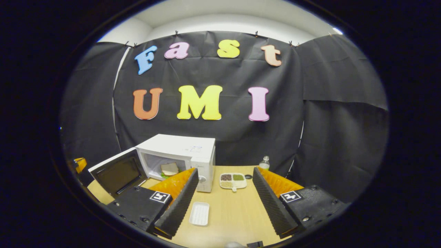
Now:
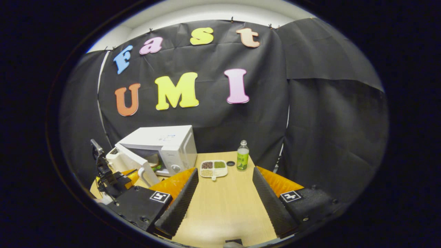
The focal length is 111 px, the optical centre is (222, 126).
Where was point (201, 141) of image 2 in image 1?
[219, 154]
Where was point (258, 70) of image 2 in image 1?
[279, 90]
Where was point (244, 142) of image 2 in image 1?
[266, 157]
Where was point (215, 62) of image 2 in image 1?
[240, 77]
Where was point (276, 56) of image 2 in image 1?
[295, 76]
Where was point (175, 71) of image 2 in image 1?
[201, 82]
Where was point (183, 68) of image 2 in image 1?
[208, 79]
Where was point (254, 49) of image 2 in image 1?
[276, 68]
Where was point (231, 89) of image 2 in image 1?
[253, 107]
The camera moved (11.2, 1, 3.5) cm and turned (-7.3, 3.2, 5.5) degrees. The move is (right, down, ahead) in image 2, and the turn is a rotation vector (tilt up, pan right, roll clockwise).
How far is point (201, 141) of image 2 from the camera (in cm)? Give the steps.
Same point in image 1: (219, 154)
Lens distortion: small
Without the rotation = (219, 154) rotated by (7.3, -3.2, -5.5) degrees = (215, 140)
Shift in x = 215 - 201 = 14 px
Pixels from centre = 215 - 222 = -7 px
Depth = (focal length * move right - pixels from centre * move ahead) / shift = (111 * 11.2 - (-7) * 3.5) / 14 = (1243.2 - (-24.5)) / 14 = 1267.7 / 14 = 90.5 cm
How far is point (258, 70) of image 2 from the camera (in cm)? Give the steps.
Same point in image 1: (279, 90)
Lens distortion: too large to triangulate
Depth ~ 72.8 cm
